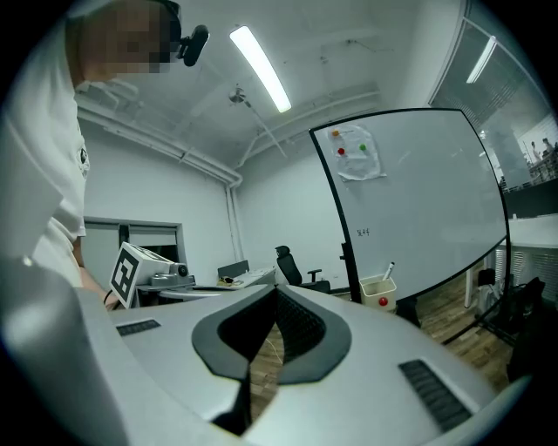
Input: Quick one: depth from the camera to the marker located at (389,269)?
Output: approximately 415 millimetres
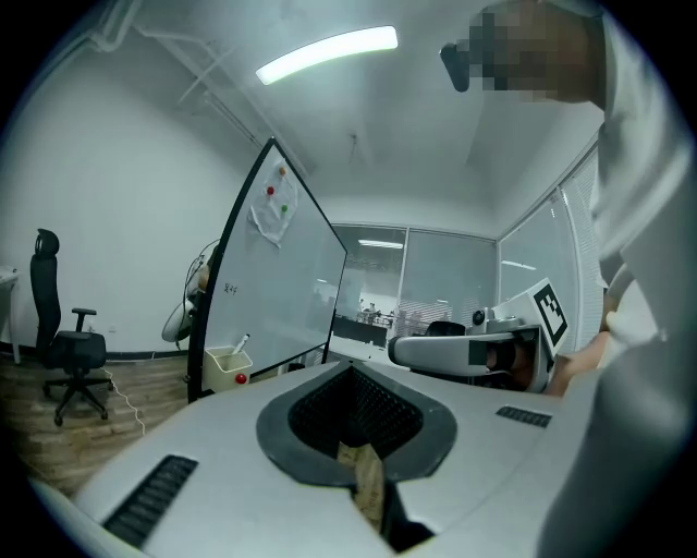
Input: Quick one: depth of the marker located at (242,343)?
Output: approximately 478 millimetres
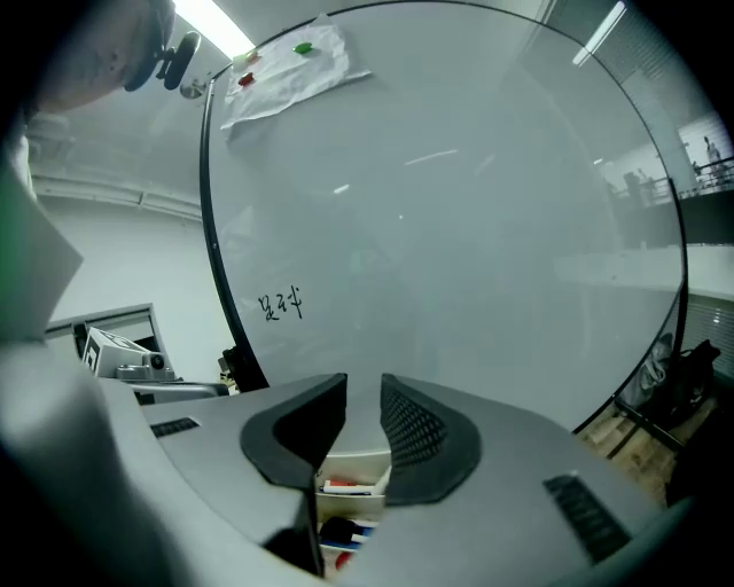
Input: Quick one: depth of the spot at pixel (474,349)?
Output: approximately 138 millimetres
